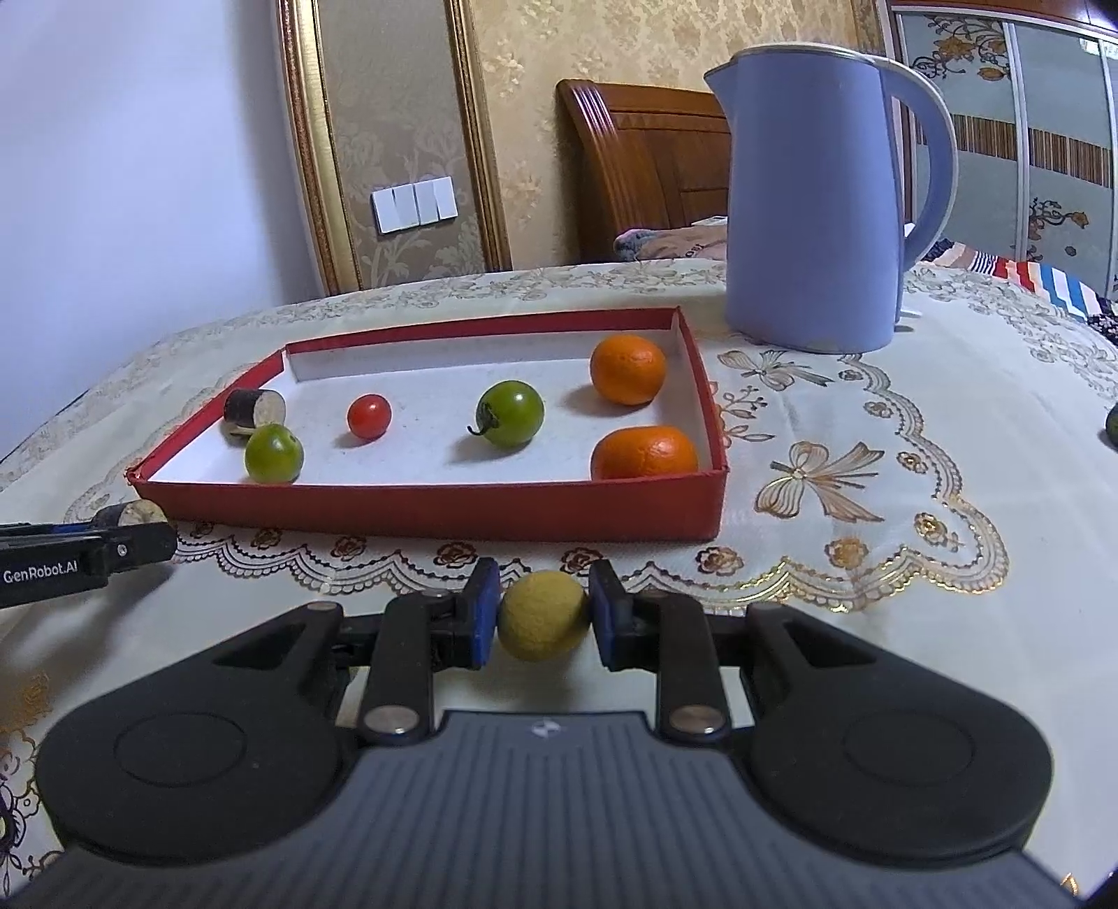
Taking error as where the robot ended minus where it should be, in image x increasing rightward: if it should be at the tall blue jug at (821,254) but ended at the small yellow-green round fruit at (545,617), is the error positive or negative? Format: JSON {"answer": "negative"}
In OpenGL-style texture coordinates with v = 0 at the bottom of the image, which has the smaller v, the small yellow-green round fruit at (545,617) or the tall blue jug at (821,254)? Format: JSON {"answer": "the small yellow-green round fruit"}
In a left-right flipped copy of this picture, which side would the small yellow-green round fruit at (545,617) be on relative to the tall blue jug at (821,254), left or right? Format: JSON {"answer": "right"}
